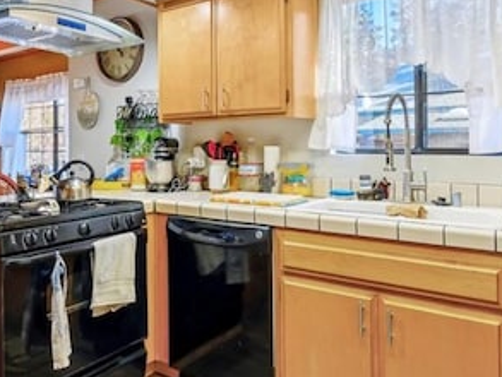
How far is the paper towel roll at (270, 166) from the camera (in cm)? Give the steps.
Edge pixels: (272, 144), (270, 192)
Physical span: about 27.8 cm
Apparent span = sqrt((272 - 270)^2 + (192 - 144)^2) = 48 px
Focal length: about 460 px
Depth = focal length * physical span / apparent span = 460 * 27.8 / 48 = 266.4 cm
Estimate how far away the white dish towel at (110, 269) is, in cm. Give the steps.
Edge pixels: (114, 235), (112, 312)
Physical span: about 34.2 cm
Apparent span = sqrt((114 - 112)^2 + (312 - 235)^2) = 77 px
Depth = focal length * physical span / apparent span = 460 * 34.2 / 77 = 204.3 cm
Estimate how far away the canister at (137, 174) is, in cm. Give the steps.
Edge pixels: (137, 157), (137, 190)
Physical span: about 21.8 cm
Apparent span = 190 - 157 = 33 px
Depth = focal length * physical span / apparent span = 460 * 21.8 / 33 = 303.9 cm
